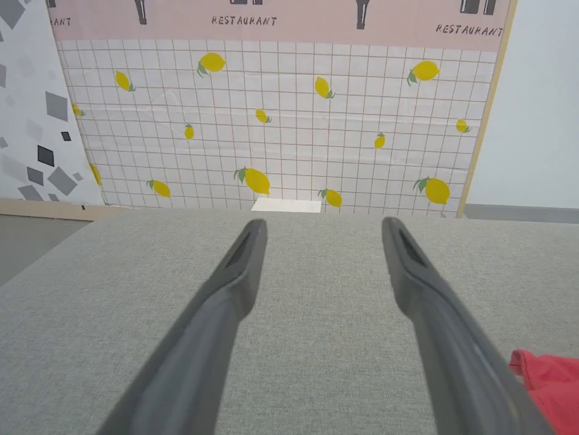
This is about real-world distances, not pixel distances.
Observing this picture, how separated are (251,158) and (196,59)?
31.3cm

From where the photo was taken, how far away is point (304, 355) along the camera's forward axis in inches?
9.55

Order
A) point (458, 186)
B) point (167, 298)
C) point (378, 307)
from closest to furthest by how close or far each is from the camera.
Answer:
point (378, 307) → point (167, 298) → point (458, 186)

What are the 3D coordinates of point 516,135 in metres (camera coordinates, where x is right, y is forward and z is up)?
(0.800, 0.949, 0.291)

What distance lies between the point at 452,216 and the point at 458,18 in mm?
584

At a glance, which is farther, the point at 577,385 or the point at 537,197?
the point at 537,197

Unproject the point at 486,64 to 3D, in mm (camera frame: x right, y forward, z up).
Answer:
(526, 719, 408)

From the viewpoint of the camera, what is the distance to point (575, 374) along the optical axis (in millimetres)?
195

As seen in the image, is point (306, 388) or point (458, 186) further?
point (458, 186)

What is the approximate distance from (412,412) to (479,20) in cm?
88.7

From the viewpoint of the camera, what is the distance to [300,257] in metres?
0.354

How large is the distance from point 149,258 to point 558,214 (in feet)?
4.679

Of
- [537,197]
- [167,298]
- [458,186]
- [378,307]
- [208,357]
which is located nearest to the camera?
[208,357]

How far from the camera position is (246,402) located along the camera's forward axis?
0.214 meters

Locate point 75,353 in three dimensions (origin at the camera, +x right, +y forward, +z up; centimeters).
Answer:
(-18.0, 25.8, -11.5)

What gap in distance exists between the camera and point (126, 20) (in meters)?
0.787

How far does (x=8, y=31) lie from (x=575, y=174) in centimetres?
192.6

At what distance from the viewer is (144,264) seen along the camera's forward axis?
36.1cm

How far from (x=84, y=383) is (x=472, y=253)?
0.413m

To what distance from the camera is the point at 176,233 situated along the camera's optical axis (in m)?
0.422

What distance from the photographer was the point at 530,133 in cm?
94.0

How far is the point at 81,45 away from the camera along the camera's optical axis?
83.4 cm

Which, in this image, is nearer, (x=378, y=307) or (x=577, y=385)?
(x=577, y=385)
